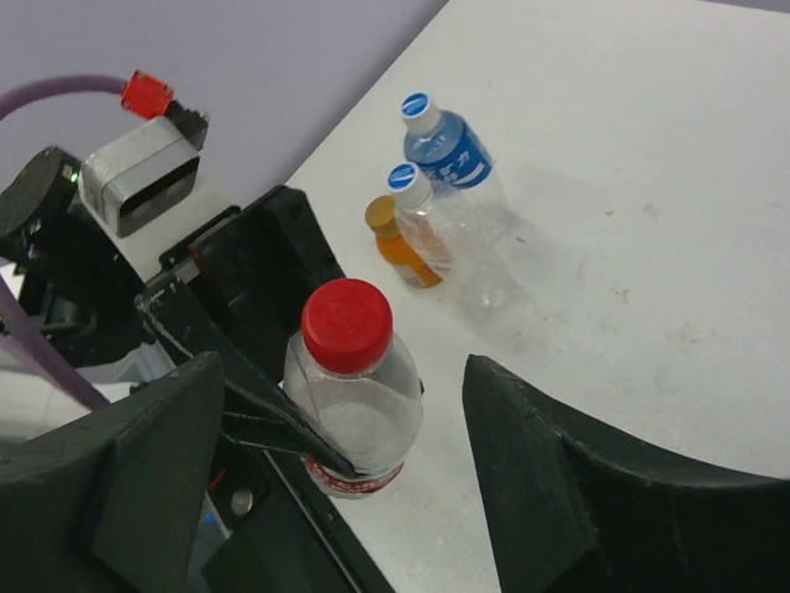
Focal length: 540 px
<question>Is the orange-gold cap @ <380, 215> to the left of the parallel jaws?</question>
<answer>no</answer>
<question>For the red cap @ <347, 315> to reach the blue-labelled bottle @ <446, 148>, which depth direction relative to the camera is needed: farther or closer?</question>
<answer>farther</answer>
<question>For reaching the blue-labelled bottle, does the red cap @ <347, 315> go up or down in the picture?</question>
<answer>up</answer>
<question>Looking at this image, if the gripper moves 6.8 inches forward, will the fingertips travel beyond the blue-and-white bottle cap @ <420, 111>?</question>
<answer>no</answer>
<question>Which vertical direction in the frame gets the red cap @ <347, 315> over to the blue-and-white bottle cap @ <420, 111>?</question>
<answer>up</answer>
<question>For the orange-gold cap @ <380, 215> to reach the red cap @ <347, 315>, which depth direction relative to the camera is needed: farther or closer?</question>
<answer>closer</answer>
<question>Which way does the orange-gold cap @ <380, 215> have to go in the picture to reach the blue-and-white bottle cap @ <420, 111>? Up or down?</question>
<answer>up</answer>
